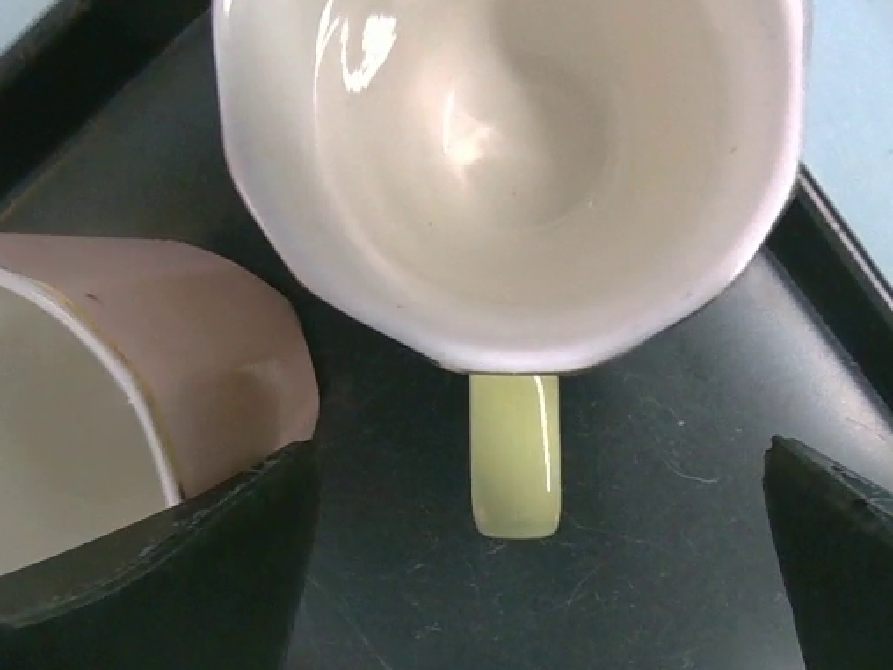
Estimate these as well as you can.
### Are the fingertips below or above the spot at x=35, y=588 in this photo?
above

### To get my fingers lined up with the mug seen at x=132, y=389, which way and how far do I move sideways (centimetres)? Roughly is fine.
6 cm left

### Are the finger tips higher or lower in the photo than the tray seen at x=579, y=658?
higher

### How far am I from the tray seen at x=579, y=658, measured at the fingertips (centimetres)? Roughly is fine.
12 cm

